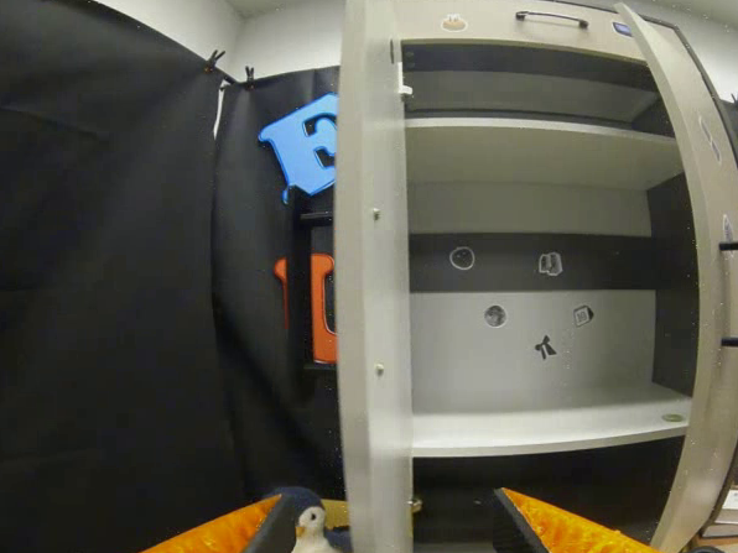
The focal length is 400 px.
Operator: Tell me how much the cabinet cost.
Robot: The photo can't show what the cabinet cost.
Operator: Would you say the spot at column 152, row 151 is behind the toy penguin at pixel column 313, row 552, depth-wise, from the camera's view? Answer yes or no.
Robot: Yes.
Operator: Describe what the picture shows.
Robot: A light-coloured cabinet stands with its doors open, showing mostly bare shelves and some stickers on the back panel, beside black curtains with blue and orange letter shapes, while a plush penguin and two orange gripper fingers appear at the bottom.
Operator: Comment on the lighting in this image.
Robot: The scene is lit well enough to see inside the cabinet, though the black curtains look very dark.
